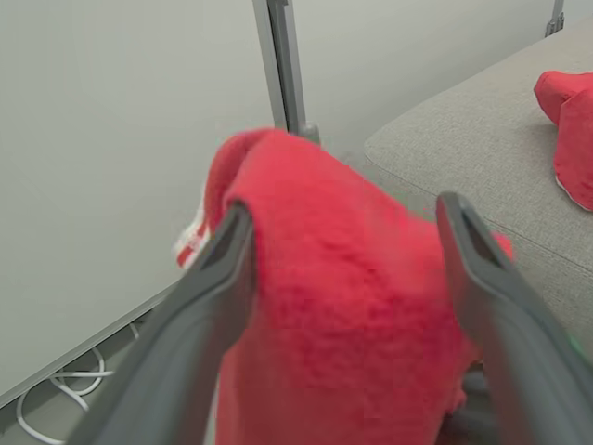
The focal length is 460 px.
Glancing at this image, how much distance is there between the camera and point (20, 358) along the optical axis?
28.44 inches

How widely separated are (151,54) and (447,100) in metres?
0.43

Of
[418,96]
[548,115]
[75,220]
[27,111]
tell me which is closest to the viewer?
[548,115]

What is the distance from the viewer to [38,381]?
76.0cm

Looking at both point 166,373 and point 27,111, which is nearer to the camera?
point 166,373

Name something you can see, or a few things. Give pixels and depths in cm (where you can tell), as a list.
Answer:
- grey seat (493, 140): 52.1 cm
- garment (336, 300)

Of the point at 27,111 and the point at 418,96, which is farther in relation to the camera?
the point at 418,96

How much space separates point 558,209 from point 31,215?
0.64m

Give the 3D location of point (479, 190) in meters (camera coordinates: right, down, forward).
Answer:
(0.201, -0.034, 0.477)

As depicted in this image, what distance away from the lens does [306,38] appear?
2.596 ft

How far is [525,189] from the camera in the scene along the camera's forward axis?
452 millimetres

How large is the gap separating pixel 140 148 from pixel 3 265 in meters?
0.23

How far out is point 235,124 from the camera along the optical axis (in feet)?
2.52

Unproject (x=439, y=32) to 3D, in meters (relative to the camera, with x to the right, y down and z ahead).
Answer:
(0.341, -0.455, 1.012)

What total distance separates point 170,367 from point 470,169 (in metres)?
0.49

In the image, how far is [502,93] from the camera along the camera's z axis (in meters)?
0.61

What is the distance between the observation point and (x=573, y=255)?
0.39m

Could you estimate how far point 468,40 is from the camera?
1.10 m
